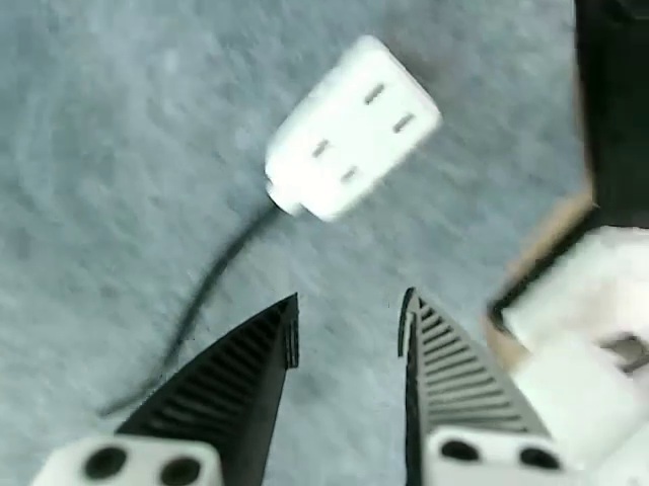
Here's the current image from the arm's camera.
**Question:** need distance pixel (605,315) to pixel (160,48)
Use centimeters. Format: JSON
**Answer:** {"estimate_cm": 18.9}

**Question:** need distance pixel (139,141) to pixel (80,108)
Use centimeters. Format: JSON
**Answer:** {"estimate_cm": 1.9}

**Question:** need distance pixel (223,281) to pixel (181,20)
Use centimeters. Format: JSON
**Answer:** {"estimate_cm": 9.2}

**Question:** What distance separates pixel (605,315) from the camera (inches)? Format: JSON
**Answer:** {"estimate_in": 7.2}

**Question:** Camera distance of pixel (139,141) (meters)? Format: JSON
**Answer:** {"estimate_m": 0.151}

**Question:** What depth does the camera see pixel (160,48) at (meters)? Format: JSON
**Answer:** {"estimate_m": 0.139}

